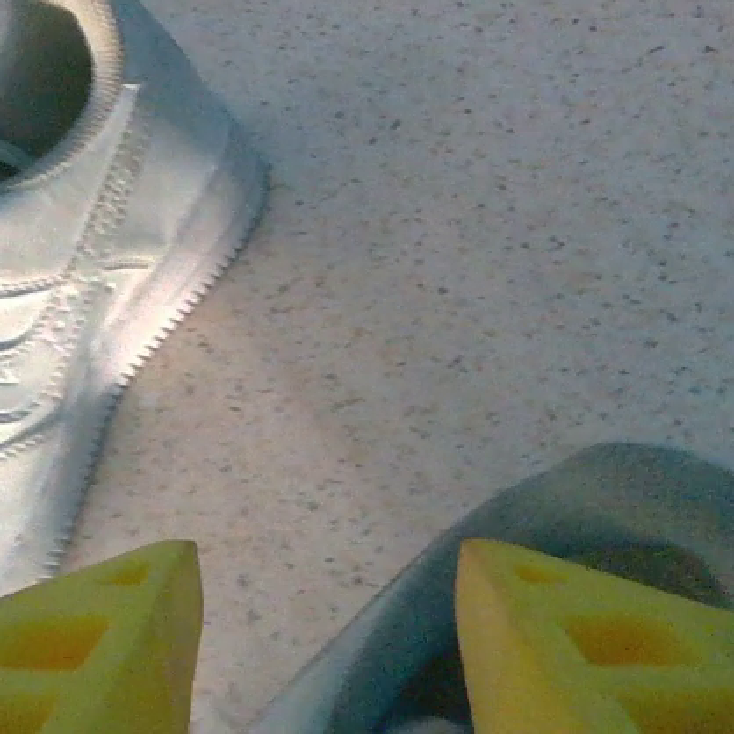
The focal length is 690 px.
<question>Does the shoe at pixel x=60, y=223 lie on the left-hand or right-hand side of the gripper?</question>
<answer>left</answer>
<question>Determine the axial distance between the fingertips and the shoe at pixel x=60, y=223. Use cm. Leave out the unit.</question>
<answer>13.4</answer>
